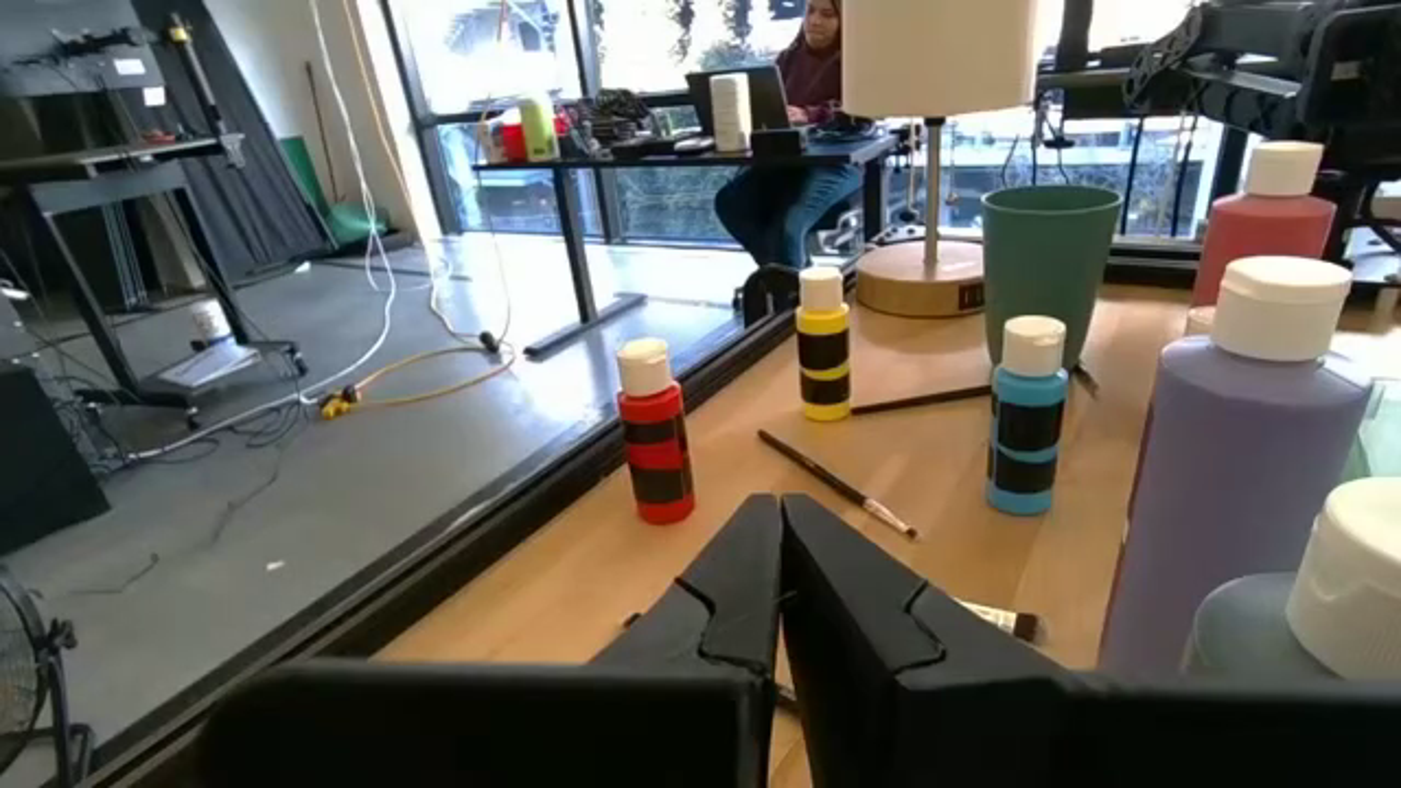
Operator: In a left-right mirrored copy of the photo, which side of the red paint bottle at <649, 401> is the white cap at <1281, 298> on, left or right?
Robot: left
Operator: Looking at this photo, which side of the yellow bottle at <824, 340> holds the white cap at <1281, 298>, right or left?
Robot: right
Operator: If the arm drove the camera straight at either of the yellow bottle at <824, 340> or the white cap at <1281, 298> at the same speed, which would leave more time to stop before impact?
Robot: the yellow bottle
